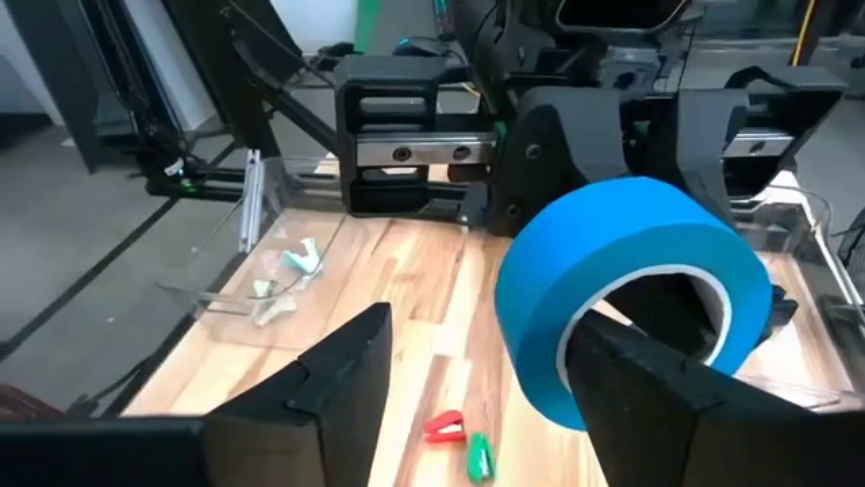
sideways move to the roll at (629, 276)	3.0 cm to the right
